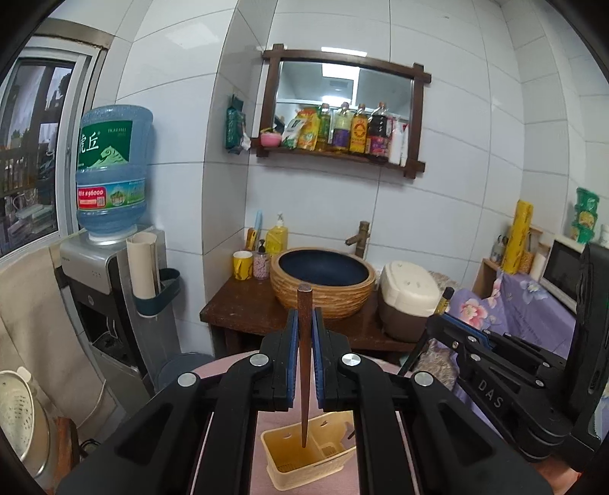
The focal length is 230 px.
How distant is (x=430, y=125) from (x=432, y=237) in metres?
0.543

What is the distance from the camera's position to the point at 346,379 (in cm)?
7.2

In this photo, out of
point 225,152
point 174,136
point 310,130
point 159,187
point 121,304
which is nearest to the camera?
point 121,304

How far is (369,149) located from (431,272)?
64.2 centimetres

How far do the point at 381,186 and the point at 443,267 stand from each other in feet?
1.767

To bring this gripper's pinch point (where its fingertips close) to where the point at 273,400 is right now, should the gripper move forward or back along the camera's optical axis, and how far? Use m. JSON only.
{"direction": "back", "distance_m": 0.067}

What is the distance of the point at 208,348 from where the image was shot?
848mm

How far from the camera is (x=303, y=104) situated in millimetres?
880

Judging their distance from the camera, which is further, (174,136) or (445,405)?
(174,136)

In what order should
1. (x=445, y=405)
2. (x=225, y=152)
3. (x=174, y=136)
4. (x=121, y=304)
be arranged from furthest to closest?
(x=225, y=152)
(x=174, y=136)
(x=121, y=304)
(x=445, y=405)

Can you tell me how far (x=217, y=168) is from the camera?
0.708 metres

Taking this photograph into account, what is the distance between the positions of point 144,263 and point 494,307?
4.228 ft

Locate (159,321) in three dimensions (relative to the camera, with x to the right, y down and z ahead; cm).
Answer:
(-52.9, 24.1, 70.6)

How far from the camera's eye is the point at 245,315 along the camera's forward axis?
739 millimetres

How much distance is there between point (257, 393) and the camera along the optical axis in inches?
2.61

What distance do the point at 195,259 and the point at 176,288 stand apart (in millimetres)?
117

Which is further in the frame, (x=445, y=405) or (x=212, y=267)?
(x=212, y=267)

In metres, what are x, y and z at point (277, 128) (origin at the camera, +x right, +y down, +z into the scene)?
(-0.121, -0.563, 0.924)

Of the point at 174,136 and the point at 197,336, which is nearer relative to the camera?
the point at 174,136

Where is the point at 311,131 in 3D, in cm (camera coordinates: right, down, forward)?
(2.5, -49.3, 83.5)

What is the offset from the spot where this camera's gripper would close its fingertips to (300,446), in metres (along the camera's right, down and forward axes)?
(-0.007, 0.262, 0.144)

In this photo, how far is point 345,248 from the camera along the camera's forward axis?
42.12 inches

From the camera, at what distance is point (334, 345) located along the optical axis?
91 mm

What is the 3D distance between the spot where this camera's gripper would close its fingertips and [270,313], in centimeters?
66.3

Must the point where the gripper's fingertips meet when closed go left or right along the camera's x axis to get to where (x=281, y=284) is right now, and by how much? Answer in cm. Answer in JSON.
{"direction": "left", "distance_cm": 7.3}

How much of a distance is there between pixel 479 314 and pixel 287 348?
33.10 inches

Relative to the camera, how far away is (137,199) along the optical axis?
0.558 metres
